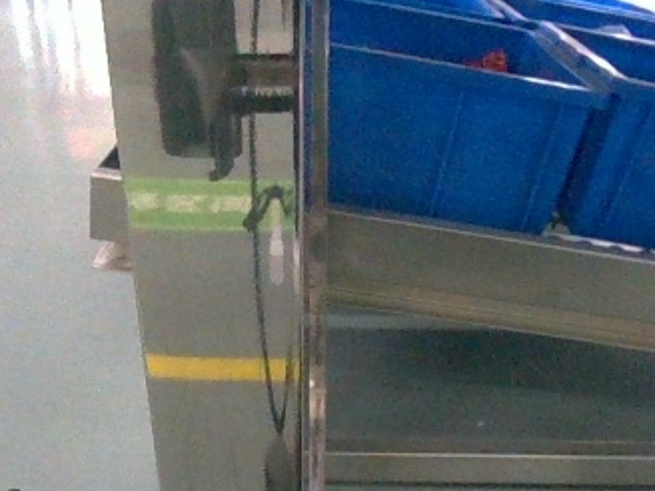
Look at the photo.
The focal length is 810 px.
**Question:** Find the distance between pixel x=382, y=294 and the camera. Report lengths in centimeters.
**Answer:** approximately 85.7 cm

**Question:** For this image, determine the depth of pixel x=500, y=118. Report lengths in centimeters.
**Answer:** approximately 83.3 cm

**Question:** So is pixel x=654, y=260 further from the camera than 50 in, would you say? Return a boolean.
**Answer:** false

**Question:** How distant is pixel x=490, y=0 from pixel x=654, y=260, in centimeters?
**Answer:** approximately 70.5 cm

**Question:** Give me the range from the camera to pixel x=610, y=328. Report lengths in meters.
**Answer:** approximately 0.873 m

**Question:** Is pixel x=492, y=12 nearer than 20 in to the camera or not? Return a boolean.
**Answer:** false

